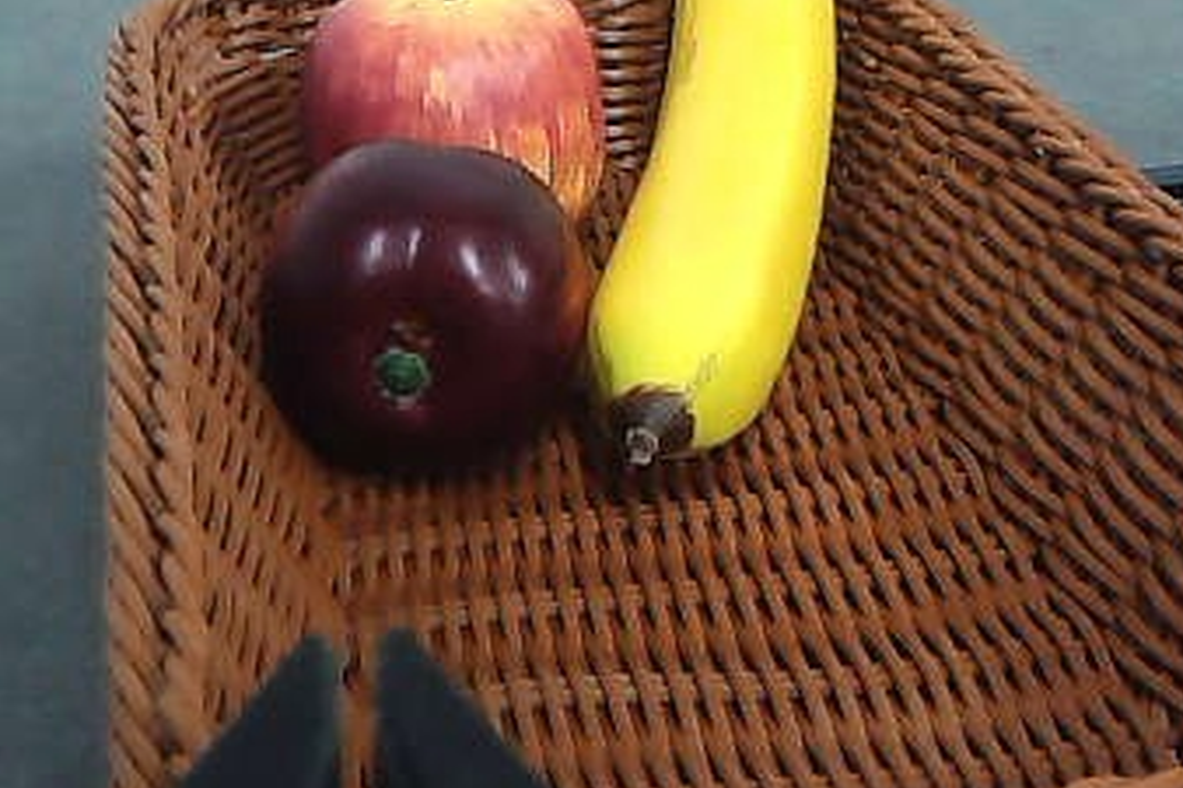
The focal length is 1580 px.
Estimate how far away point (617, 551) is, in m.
0.298
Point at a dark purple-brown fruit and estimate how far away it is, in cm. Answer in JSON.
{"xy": [425, 299], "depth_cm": 28.8}
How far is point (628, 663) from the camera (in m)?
0.273
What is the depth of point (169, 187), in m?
0.315
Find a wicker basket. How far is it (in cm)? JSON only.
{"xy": [964, 513], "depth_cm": 30.1}
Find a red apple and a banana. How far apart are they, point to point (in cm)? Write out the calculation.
Red apple: pixel (453, 68), depth: about 34.0 cm
Banana: pixel (726, 89), depth: about 34.9 cm
Gap in the image plane: about 6.0 cm
Depth gap = 34.9 - 34.0 = 0.9 cm
Distance = sqrt(gap in the image plane^2 + depth gap^2) = sqrt(6.0^2 + 0.9^2) = 6.1 cm
